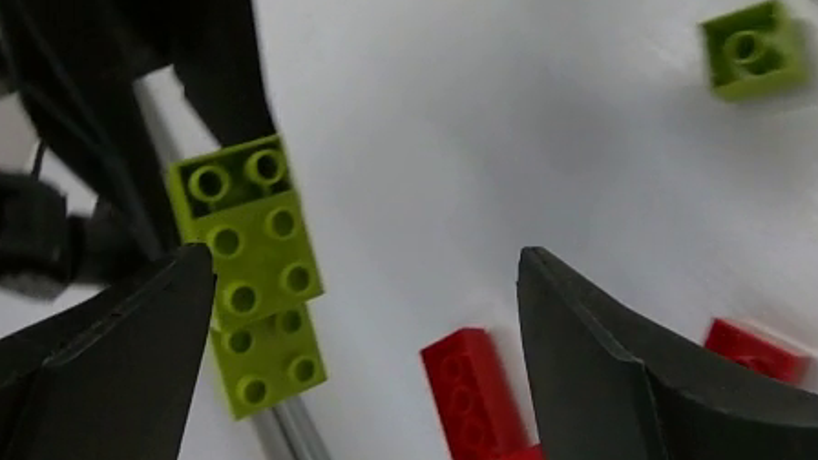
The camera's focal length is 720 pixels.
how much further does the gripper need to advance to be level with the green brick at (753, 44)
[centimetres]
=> 14.2 centimeters.
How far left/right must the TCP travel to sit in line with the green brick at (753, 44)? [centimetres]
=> Right: 15.1 centimeters.
